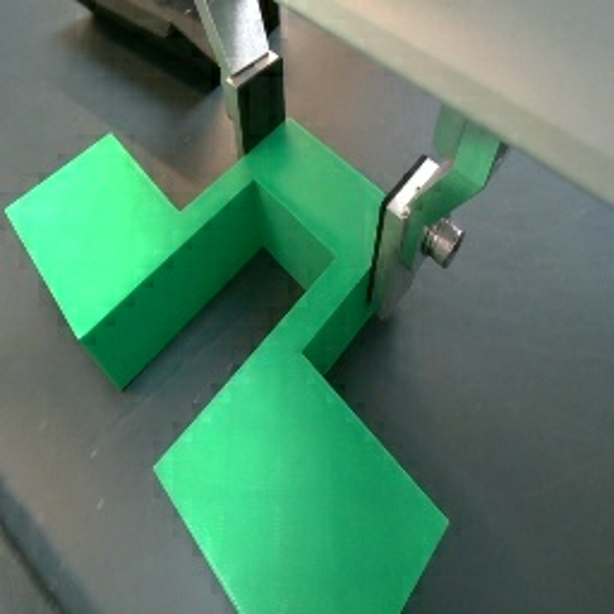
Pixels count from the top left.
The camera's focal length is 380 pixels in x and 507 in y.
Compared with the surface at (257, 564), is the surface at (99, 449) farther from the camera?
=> yes
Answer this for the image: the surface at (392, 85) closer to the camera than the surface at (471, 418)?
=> no
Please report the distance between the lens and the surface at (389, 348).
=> approx. 14.2 centimeters
